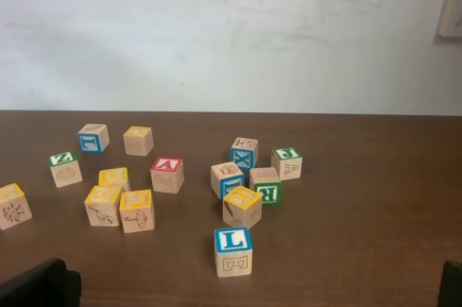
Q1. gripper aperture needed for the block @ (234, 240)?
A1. About 3.1cm.

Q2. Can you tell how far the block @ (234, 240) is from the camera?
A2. Approximately 30.3cm.

